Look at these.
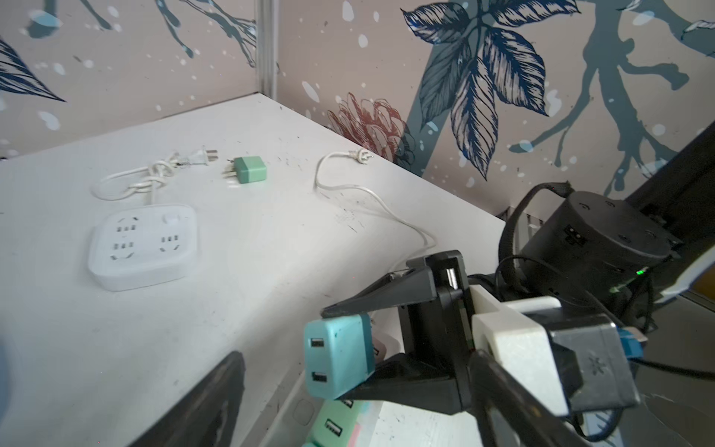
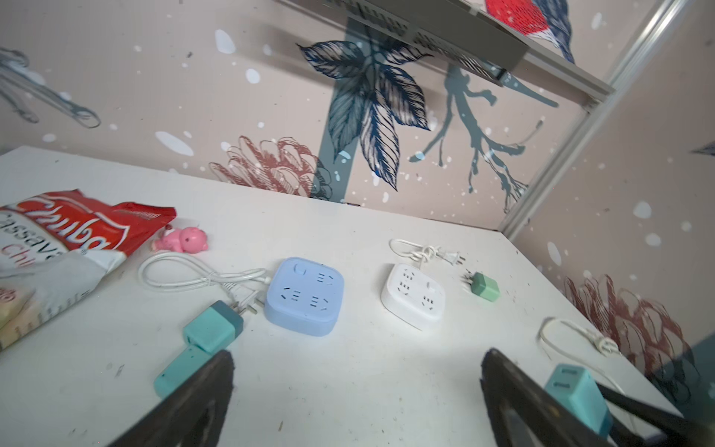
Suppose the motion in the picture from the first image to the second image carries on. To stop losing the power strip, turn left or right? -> right
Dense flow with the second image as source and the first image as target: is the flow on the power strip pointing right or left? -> left
